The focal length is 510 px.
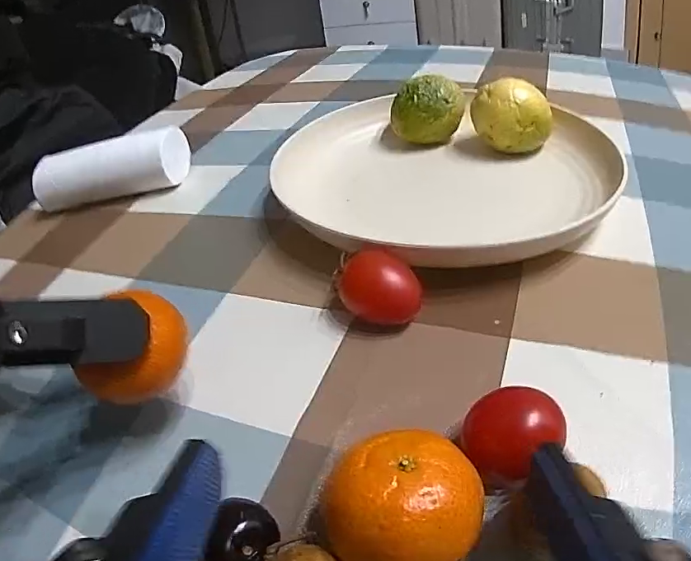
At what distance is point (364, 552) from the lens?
0.355 feet

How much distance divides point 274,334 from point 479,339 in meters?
0.085

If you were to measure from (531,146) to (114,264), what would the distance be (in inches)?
10.27

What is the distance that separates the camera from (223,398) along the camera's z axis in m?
0.189

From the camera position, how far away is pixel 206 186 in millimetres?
337

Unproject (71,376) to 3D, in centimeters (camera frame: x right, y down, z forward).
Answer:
(-12.9, 4.2, 21.0)

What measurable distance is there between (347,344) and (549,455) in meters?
0.111

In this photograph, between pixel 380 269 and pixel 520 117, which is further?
pixel 520 117

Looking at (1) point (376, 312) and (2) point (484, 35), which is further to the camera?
(2) point (484, 35)

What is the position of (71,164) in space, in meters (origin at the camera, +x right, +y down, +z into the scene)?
(-0.205, -0.090, 0.333)

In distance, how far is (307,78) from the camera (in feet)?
1.664

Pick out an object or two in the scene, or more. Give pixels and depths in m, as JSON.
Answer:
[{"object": "cream plate", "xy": [350, 183], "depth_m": 0.297}, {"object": "paper towel roll", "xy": [111, 166], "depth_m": 0.328}]

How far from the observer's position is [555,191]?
0.263 m

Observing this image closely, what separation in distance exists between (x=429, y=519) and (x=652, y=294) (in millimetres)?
157

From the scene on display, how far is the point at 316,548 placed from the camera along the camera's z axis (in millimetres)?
117

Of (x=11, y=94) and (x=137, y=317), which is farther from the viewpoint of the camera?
(x=11, y=94)

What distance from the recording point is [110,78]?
2.279ft

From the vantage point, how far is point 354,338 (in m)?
0.204
